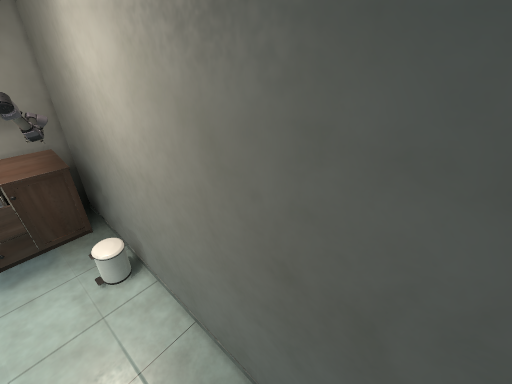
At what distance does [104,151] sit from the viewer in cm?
181.7

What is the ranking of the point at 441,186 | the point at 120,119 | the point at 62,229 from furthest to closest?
the point at 62,229
the point at 120,119
the point at 441,186

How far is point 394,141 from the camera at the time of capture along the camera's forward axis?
0.520 meters

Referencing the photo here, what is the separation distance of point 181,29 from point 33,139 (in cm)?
159.3

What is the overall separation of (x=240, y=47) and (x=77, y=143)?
2.285 metres

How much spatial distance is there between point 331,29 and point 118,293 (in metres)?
2.447

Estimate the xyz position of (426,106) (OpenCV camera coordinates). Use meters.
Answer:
(0.339, -0.170, 0.461)

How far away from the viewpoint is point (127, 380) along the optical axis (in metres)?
1.581

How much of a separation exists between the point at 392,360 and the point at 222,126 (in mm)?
982

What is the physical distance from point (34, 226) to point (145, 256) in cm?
104.2

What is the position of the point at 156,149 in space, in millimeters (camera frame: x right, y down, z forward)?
(-538, -230, 1255)

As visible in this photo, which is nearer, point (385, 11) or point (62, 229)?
point (385, 11)

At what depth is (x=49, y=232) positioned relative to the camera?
2273mm

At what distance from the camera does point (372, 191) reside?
59.4 centimetres

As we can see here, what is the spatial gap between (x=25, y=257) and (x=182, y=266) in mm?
1735

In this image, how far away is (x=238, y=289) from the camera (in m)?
1.259

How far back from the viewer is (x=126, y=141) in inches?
57.92

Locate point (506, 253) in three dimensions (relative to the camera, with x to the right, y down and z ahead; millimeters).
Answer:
(505, 124, 468)

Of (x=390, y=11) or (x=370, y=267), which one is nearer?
(x=390, y=11)

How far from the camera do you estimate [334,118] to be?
58.6 cm

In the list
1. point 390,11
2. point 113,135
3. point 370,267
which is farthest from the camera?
point 113,135

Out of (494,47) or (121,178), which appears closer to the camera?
(494,47)

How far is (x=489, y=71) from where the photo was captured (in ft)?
1.284
